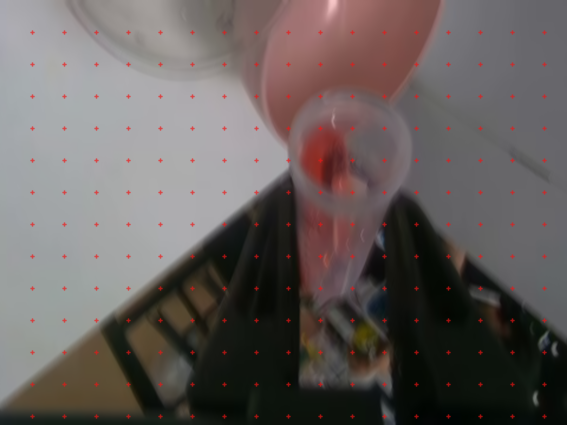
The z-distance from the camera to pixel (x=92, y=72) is 21.9 cm.
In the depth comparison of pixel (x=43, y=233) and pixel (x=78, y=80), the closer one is pixel (x=78, y=80).
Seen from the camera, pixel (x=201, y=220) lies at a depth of 37.0 cm.
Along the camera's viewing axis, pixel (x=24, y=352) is 33.5 cm out.
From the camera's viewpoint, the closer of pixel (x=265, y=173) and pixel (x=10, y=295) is pixel (x=10, y=295).
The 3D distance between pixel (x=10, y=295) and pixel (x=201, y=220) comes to 15.5 cm.
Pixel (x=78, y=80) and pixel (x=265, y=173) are 19.7 cm apart.
